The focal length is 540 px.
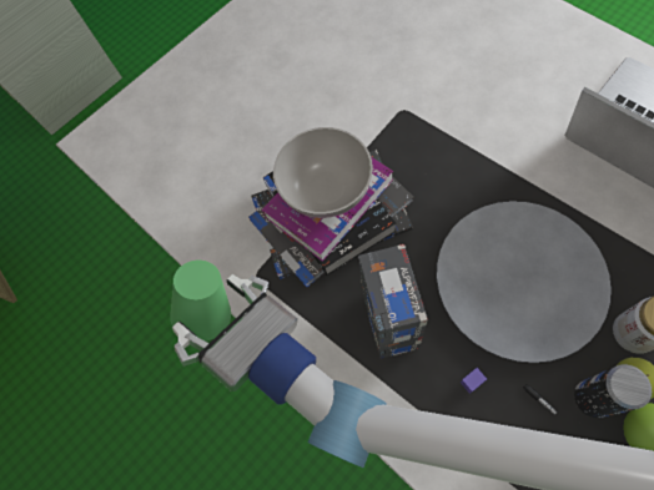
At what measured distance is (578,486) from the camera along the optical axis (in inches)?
19.12

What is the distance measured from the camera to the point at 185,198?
98.6 centimetres

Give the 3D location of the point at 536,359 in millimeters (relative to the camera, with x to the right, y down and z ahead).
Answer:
(307, 168, 801)

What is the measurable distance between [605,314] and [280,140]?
24.52 inches

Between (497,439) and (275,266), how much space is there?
1.576 ft

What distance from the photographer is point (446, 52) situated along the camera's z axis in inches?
41.45

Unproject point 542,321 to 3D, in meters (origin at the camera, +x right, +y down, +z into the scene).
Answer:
(0.332, 0.117, 0.839)

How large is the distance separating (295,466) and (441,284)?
2.510 feet

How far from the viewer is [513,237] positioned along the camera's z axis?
0.893m

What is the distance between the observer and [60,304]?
1608mm

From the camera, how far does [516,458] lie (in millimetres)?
508

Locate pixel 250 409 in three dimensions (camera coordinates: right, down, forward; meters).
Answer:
(-0.201, 0.430, 1.445)

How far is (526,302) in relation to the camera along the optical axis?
33.53 inches

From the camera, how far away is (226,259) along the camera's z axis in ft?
3.062

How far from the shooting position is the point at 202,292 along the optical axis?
626mm
